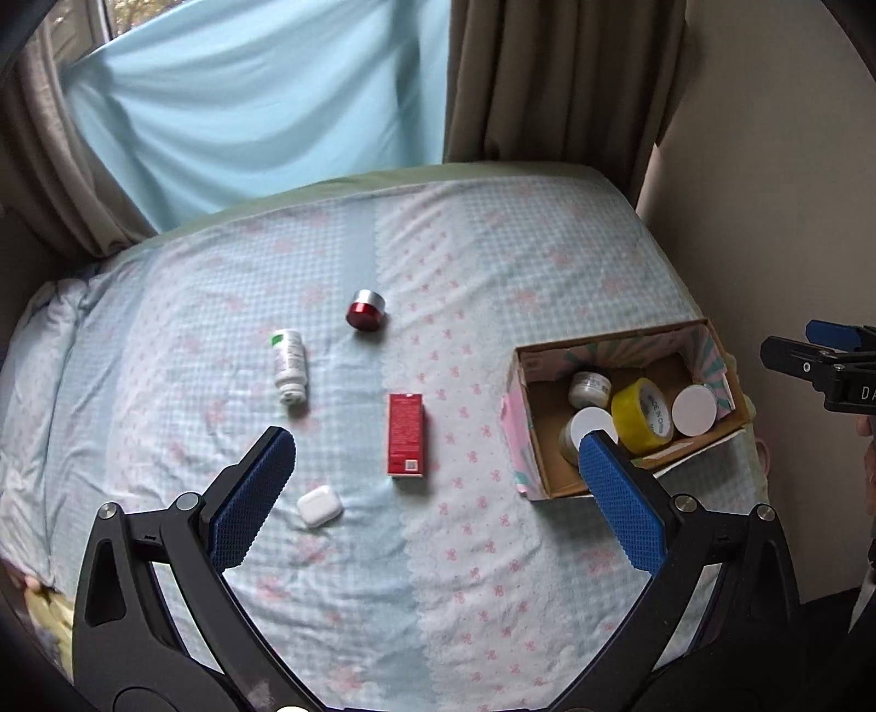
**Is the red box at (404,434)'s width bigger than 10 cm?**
No

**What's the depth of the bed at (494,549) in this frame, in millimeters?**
358 mm

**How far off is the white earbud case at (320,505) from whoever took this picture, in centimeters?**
38.4 cm

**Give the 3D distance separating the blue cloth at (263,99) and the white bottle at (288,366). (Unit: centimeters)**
81.2 cm

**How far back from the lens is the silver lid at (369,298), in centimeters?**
51.2 cm

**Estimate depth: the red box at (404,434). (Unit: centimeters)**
40.6 cm

